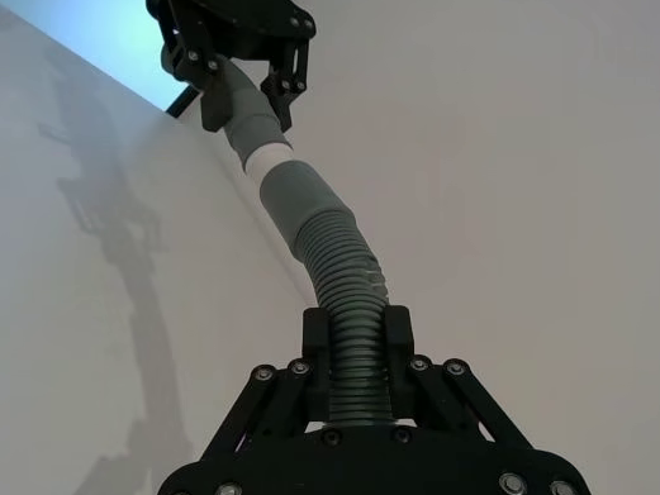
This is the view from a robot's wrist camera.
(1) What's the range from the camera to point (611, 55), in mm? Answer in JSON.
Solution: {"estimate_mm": 611}
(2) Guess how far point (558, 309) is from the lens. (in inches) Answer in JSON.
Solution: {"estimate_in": 22.2}
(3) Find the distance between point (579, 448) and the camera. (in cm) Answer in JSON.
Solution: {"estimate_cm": 51.9}
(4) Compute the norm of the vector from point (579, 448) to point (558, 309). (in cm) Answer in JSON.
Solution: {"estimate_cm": 15.1}
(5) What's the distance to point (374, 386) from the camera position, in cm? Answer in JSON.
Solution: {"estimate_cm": 16.0}
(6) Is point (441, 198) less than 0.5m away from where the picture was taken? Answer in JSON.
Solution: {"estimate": false}
